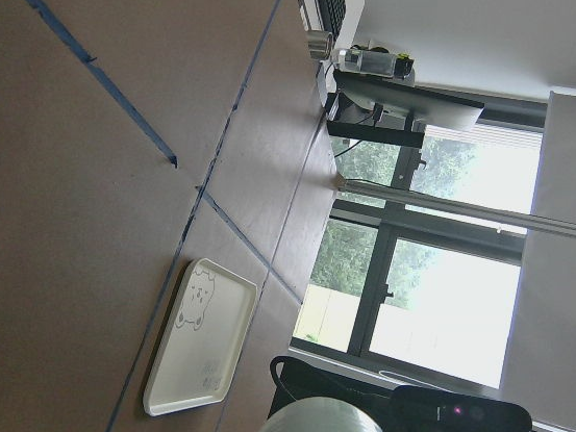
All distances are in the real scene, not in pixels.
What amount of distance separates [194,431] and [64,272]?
49.4 cm

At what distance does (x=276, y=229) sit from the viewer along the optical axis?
101.5 cm

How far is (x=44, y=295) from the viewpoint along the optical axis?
425 mm

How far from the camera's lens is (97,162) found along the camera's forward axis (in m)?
0.454

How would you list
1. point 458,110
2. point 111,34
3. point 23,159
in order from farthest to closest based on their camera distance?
point 458,110
point 111,34
point 23,159

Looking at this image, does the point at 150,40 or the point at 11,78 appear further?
the point at 150,40

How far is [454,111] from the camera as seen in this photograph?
1040 millimetres

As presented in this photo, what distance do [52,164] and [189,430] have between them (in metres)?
0.561

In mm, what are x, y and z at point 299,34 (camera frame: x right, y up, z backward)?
(21, 332, -897)

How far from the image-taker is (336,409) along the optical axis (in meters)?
0.174

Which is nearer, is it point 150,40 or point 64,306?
point 64,306

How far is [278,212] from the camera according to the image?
100.7 centimetres

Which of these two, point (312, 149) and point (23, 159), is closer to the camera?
point (23, 159)

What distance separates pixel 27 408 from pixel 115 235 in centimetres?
17.8

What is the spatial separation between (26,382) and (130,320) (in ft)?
0.490

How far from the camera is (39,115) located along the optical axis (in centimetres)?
38.0

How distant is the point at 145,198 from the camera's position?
539 mm

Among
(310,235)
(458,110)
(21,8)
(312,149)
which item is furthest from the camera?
(310,235)

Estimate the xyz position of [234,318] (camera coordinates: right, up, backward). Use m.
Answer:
(-0.097, -0.187, -0.884)

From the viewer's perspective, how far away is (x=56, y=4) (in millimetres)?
374

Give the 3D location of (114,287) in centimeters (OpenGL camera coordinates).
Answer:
(-18.7, -7.7, -51.9)

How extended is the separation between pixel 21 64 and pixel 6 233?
0.128 meters

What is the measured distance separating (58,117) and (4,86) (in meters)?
0.056
